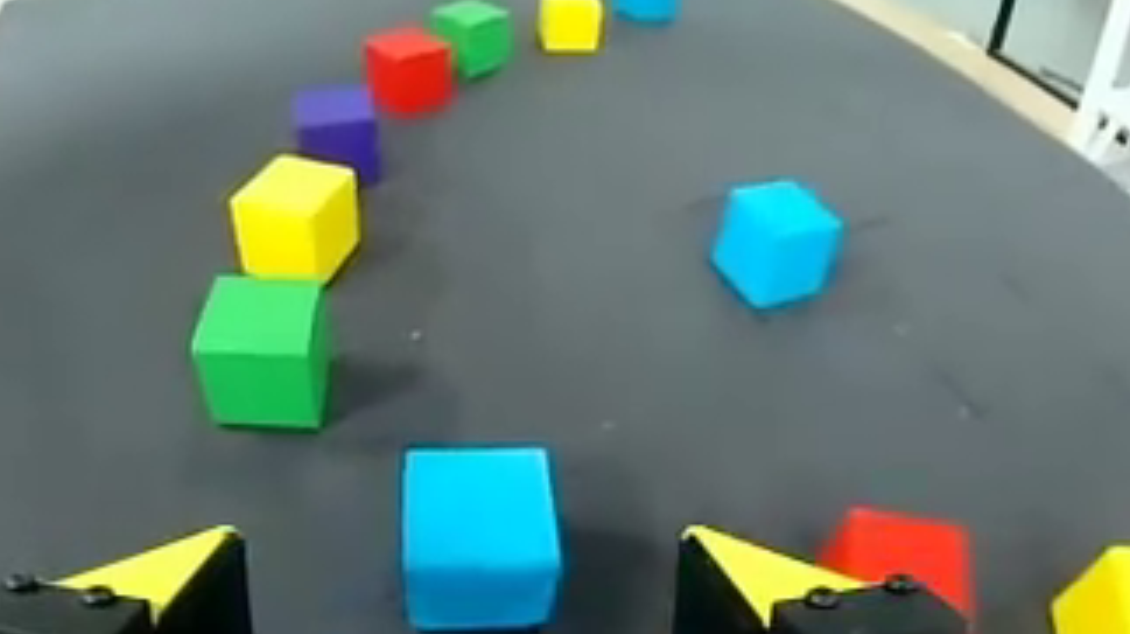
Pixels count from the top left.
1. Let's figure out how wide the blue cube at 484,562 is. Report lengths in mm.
29mm
